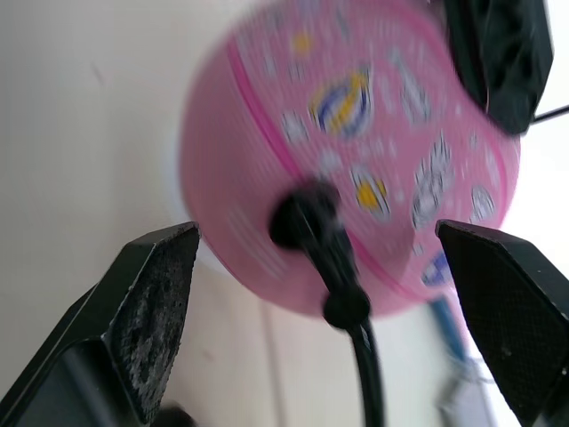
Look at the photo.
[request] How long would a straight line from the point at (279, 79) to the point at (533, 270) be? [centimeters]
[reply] 8.2 centimeters
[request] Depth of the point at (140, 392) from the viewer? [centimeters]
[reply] 6.5 centimeters
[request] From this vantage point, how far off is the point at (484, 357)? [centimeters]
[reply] 7.9 centimeters
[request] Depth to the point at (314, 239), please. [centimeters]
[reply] 9.2 centimeters
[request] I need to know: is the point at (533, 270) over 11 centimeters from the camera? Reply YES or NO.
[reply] NO
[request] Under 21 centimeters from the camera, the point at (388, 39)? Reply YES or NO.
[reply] YES
